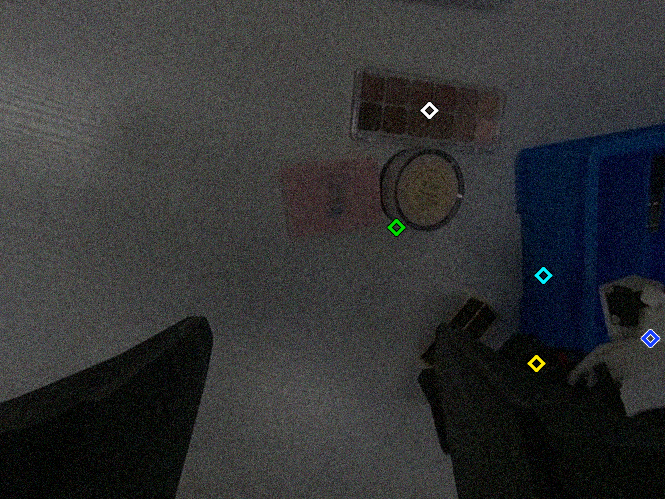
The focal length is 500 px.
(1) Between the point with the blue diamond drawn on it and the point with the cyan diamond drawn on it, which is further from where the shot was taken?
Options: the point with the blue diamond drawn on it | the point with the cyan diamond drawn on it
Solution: the point with the cyan diamond drawn on it
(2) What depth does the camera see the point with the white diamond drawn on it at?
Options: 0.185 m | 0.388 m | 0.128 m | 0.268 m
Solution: 0.388 m
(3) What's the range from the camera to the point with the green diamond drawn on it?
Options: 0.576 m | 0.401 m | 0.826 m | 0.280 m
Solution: 0.401 m
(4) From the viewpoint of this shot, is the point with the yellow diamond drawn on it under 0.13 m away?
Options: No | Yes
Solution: No
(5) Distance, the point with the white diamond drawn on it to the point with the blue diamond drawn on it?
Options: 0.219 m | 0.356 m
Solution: 0.219 m
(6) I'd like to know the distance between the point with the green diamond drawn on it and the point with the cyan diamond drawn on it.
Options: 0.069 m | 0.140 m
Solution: 0.140 m
